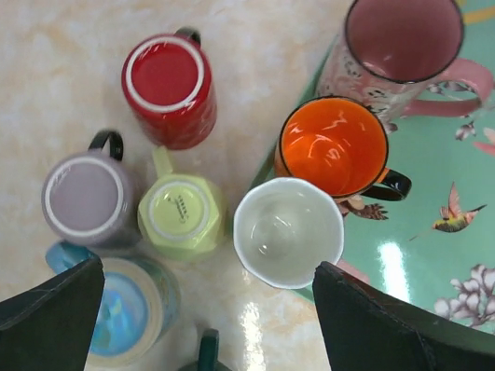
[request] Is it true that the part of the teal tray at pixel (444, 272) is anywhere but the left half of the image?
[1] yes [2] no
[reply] 1
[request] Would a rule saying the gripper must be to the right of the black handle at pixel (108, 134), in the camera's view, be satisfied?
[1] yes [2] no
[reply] 1
